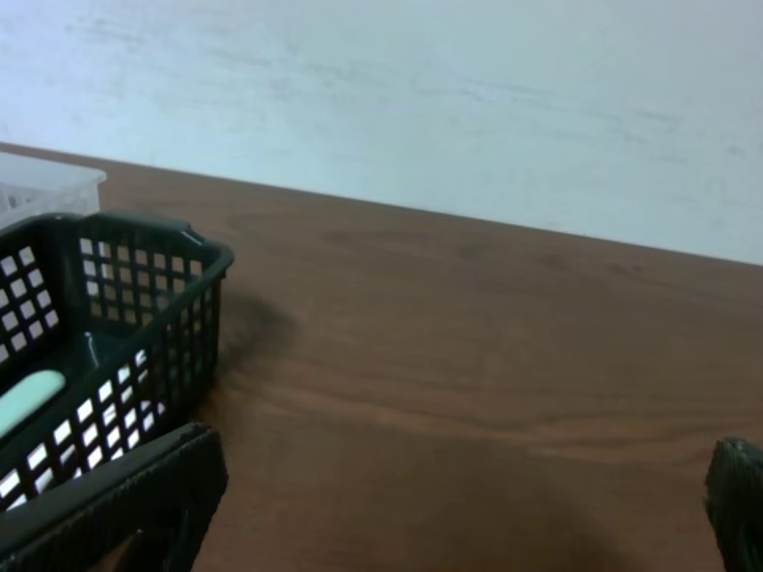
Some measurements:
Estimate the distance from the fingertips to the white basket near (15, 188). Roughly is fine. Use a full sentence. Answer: From the fingertips, the distance to the white basket near (15, 188) comes to 43 centimetres.
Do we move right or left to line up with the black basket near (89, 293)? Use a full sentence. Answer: To reach the black basket near (89, 293), the hand has to go left.
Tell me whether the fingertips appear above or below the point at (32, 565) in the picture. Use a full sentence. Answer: In the picture, the fingertips are above the point at (32, 565).
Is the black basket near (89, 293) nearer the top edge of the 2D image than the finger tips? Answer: Yes.
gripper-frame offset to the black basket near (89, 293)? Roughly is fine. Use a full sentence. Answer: Go 25 centimetres to the left, 8 centimetres down and 24 centimetres forward.
